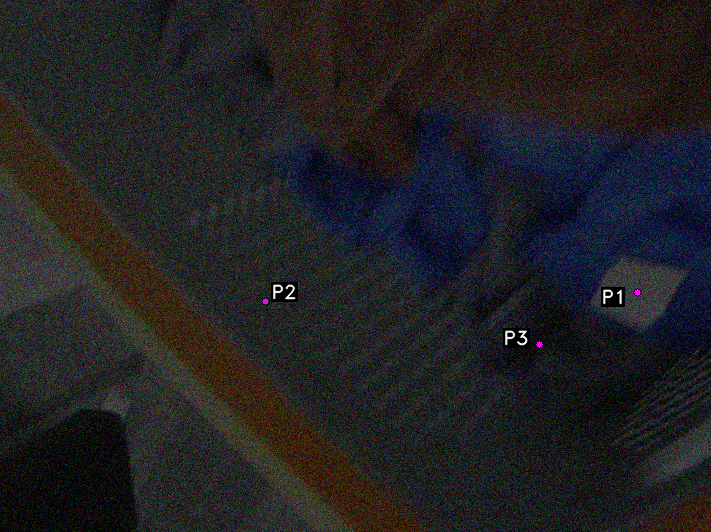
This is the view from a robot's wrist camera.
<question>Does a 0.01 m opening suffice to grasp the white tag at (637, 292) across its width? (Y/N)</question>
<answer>N</answer>
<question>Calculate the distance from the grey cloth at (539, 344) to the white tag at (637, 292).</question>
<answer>Around 0.062 m</answer>
